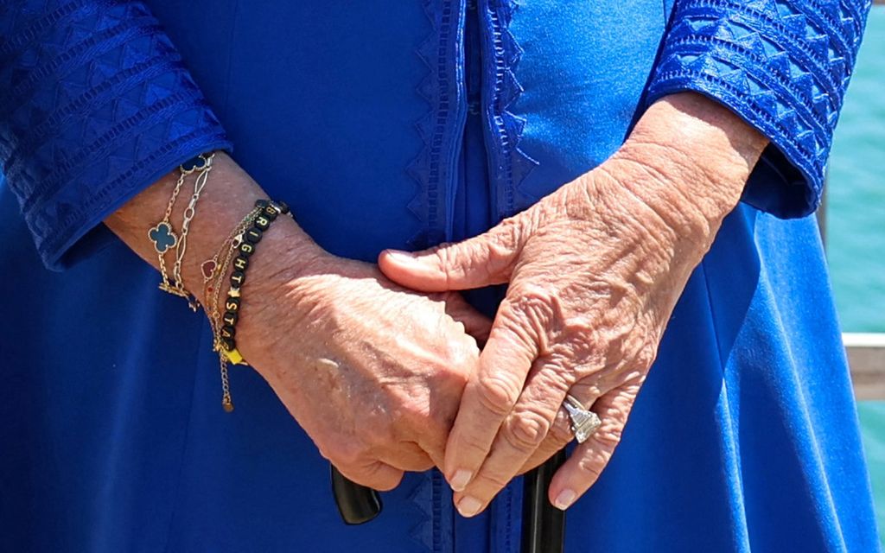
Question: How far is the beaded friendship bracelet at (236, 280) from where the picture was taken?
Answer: Approximately 81 centimetres.

